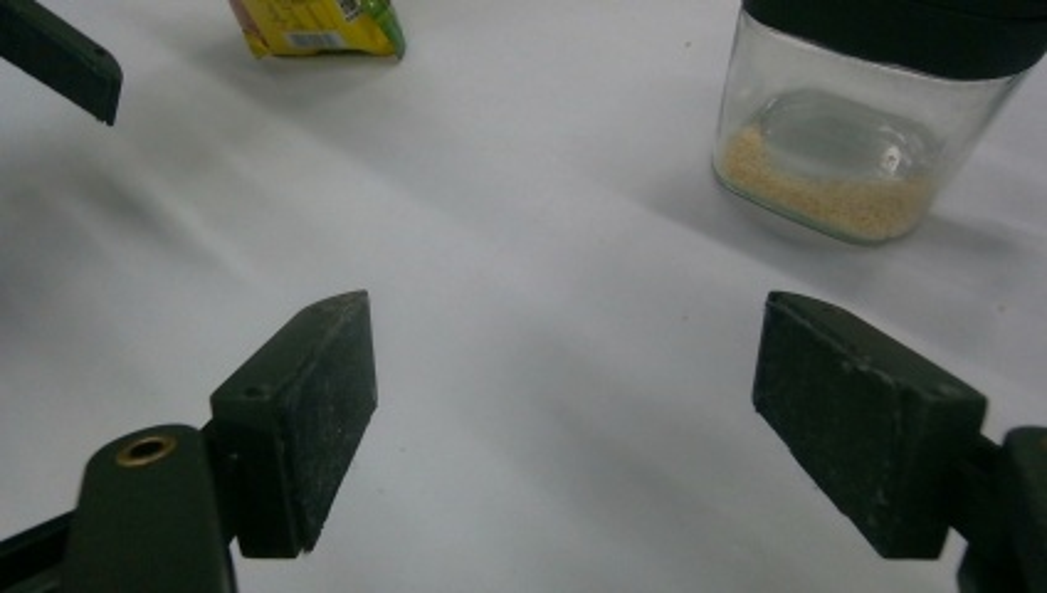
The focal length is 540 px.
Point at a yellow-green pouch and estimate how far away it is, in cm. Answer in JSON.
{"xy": [319, 28], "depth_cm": 26.7}
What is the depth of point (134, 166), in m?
0.275
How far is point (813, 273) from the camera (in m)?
0.177
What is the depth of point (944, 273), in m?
0.169
